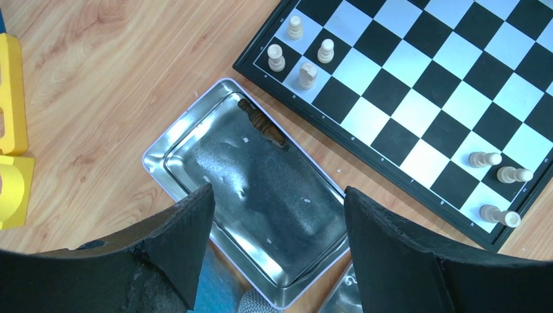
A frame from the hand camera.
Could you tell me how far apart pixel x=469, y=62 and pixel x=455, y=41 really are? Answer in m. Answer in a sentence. Going straight from pixel x=469, y=62 to pixel x=455, y=41 covers 0.025 m.
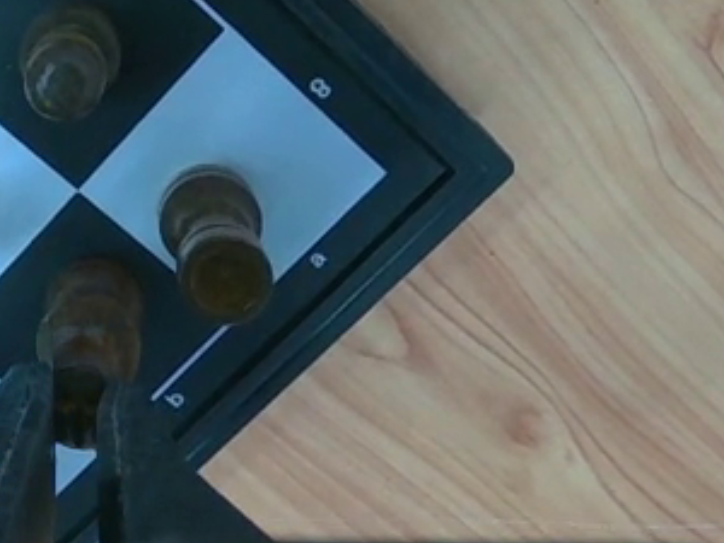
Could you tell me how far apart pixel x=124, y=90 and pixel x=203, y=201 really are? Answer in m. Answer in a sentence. Going straight from pixel x=124, y=90 to pixel x=203, y=201 covers 0.022 m.
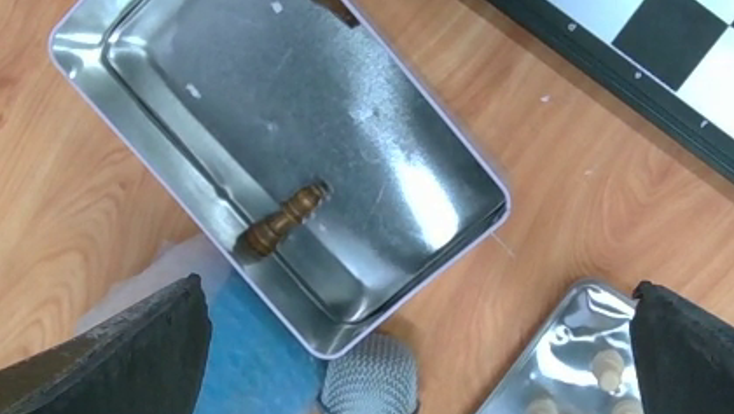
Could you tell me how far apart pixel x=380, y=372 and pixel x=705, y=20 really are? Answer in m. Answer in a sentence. Going straight from pixel x=380, y=372 to pixel x=705, y=20 covers 0.210 m.
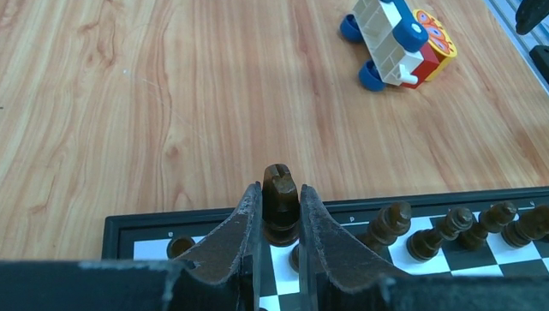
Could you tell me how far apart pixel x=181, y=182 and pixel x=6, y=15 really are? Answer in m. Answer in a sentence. Going straight from pixel x=181, y=182 to pixel x=6, y=15 covers 0.205 m.
